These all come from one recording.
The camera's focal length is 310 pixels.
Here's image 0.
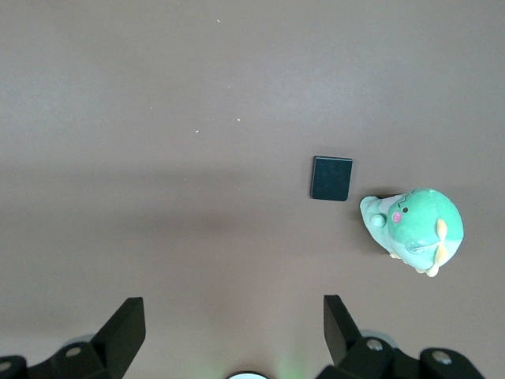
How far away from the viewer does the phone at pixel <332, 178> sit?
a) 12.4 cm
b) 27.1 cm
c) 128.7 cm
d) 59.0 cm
d

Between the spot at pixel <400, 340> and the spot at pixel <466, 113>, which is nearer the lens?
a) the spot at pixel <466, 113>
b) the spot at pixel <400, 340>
a

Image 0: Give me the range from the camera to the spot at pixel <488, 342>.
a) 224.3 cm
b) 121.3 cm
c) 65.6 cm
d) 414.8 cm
c

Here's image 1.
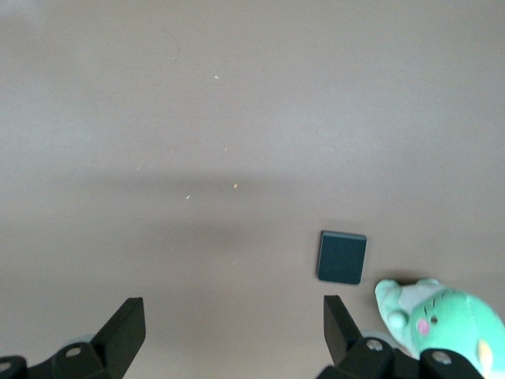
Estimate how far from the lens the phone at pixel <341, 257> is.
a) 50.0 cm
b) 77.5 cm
a

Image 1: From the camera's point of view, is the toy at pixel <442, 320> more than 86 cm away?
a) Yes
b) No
b

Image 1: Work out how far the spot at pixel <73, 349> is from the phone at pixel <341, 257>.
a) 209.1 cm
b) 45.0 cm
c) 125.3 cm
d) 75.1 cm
b

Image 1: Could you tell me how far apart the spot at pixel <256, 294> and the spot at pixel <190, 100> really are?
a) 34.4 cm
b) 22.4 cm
a

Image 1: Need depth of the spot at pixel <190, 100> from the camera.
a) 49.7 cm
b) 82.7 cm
a

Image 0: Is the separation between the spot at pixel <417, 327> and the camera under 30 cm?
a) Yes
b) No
b

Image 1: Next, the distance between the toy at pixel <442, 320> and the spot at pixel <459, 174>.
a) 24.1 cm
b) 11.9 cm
a

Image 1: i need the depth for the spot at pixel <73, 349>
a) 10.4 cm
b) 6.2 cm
a

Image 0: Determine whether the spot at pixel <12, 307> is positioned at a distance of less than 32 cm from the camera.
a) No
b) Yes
a

